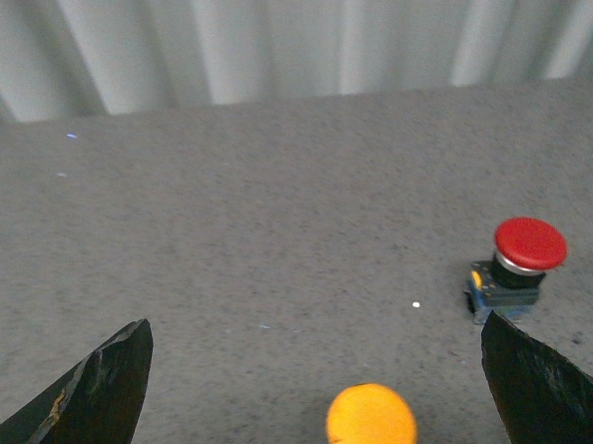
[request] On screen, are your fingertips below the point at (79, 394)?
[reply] no
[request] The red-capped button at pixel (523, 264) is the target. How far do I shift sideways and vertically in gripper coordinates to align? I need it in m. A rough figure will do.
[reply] 0.14 meters right and 0.05 meters down
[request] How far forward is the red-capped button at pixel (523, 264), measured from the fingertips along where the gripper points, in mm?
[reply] 114 millimeters
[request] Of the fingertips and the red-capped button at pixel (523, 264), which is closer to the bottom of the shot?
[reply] the fingertips
